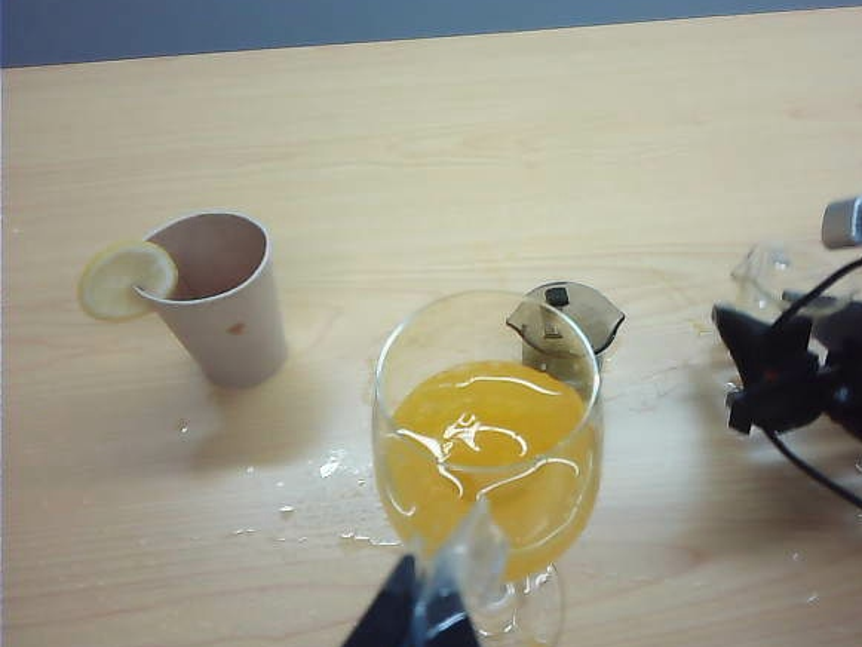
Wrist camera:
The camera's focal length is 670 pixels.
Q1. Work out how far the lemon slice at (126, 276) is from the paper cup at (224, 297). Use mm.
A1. 52

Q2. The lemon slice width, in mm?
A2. 50

